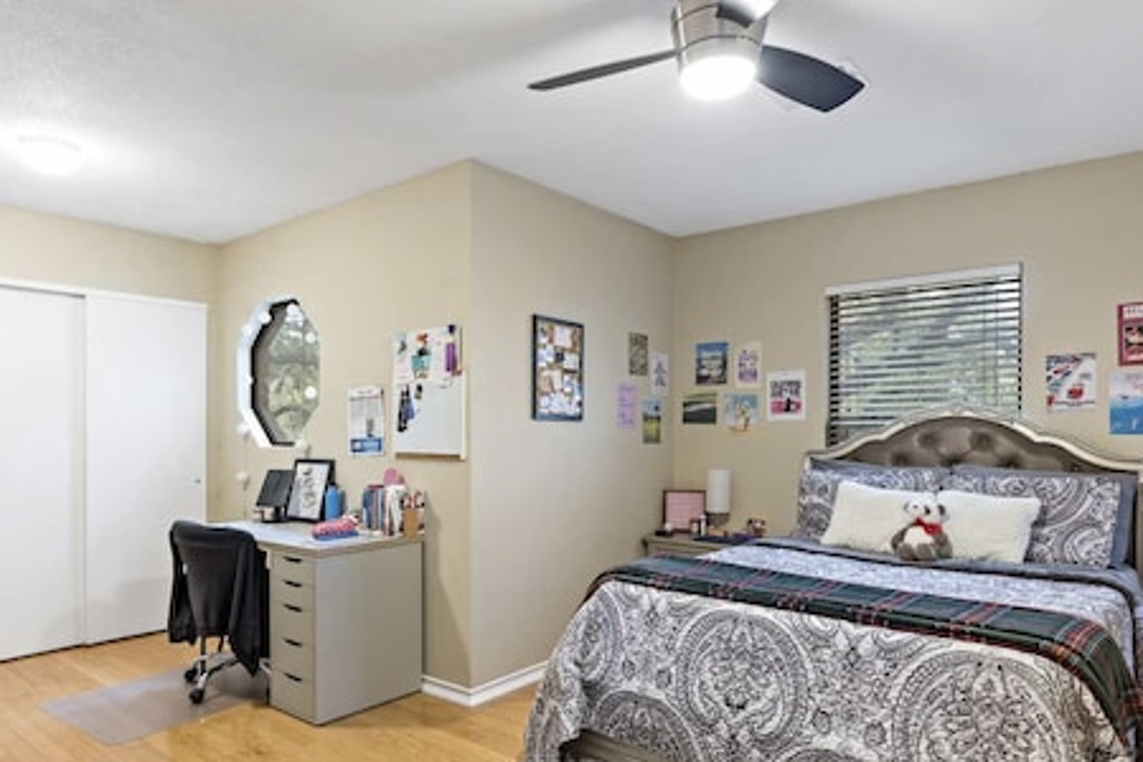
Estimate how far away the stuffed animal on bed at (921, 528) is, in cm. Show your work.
Endpoints: (922, 495), (921, 562)
Physical size ≈ 27.2 cm
Apparent size = √((922 - 921)² + (562 - 495)²) = 67 px
Focal length ≈ 760 px
Distance from the camera = focal length × physical size / apparent size = 760 × 27.2 / 67 = 308.5 cm
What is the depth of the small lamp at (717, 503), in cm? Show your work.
Endpoints: (718, 468), (718, 530)
Physical size ≈ 35.7 cm
Apparent size = 530 - 468 = 62 px
Distance from the camera = focal length × physical size / apparent size = 760 × 35.7 / 62 = 437.6 cm
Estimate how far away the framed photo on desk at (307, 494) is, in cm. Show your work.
Endpoints: (316, 457), (306, 521)
Physical size ≈ 35.8 cm
Apparent size = √((316 - 306)² + (521 - 457)²) = 65 px
Distance from the camera = focal length × physical size / apparent size = 760 × 35.8 / 65 = 418.6 cm
